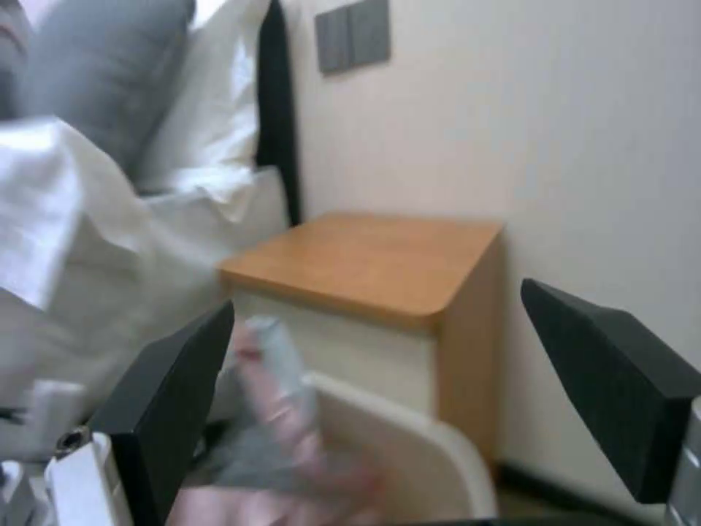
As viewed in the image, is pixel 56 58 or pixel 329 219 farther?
pixel 329 219

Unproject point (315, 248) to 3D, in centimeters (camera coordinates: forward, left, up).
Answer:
(62.9, 6.4, 2.0)

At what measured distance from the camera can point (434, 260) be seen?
53.2 centimetres

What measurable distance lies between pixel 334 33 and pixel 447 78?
0.868 ft

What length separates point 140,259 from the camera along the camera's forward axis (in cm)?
45.4

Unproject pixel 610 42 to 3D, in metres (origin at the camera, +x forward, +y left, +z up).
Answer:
(0.526, -0.388, 0.248)

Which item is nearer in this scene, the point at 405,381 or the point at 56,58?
the point at 405,381

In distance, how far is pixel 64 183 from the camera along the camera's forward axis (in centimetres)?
37.2

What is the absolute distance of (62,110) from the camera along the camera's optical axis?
0.554 metres

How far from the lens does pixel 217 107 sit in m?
0.733

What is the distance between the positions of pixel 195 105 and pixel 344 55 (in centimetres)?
31.9

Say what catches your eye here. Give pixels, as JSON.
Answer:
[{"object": "bag", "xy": [278, 408]}, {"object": "bin", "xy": [416, 453]}]

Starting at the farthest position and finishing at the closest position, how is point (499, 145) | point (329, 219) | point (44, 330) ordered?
point (329, 219) → point (499, 145) → point (44, 330)

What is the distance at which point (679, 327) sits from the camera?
0.558 metres

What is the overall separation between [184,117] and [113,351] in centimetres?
39.2

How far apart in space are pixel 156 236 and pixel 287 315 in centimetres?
22.3

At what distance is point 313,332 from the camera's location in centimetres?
51.7

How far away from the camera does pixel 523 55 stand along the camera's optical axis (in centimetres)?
59.1
